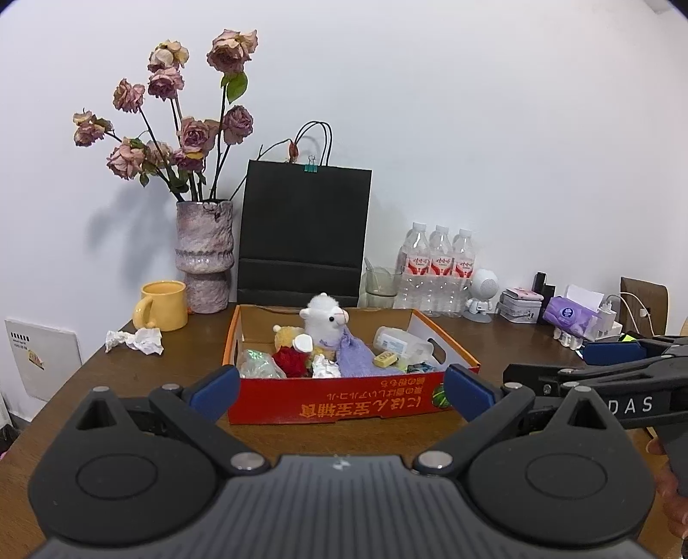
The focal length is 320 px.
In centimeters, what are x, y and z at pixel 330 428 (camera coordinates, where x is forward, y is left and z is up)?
(36.4, 1.5, -16.9)

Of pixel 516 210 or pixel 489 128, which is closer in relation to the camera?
pixel 489 128

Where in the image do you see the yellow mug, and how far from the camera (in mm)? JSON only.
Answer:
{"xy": [161, 305], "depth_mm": 532}

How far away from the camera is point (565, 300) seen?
2.228 feet

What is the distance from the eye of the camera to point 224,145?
2.145ft

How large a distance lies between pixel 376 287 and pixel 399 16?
2.345ft

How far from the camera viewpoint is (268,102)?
25.14 inches

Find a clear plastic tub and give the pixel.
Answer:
[398, 342]

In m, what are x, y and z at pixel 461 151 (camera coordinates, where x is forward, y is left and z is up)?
(0.721, -0.302, 0.347)

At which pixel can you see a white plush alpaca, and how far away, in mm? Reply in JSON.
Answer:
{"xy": [324, 320], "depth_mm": 446}

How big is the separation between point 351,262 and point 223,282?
284mm

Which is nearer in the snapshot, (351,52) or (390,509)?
(390,509)

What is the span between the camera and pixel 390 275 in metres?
0.770

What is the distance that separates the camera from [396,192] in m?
0.738

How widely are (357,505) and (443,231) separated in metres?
0.761

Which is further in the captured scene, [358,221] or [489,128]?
[489,128]

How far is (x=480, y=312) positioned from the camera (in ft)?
2.619

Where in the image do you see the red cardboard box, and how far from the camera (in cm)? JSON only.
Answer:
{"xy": [335, 402], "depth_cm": 36.0}

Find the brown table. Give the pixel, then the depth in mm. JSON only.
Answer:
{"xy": [129, 382], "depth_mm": 380}

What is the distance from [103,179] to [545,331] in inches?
49.37

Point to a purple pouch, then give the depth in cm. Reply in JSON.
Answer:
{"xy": [354, 360], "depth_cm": 43.1}

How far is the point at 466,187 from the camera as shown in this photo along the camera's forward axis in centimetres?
75.1

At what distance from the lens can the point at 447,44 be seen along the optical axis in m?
0.626
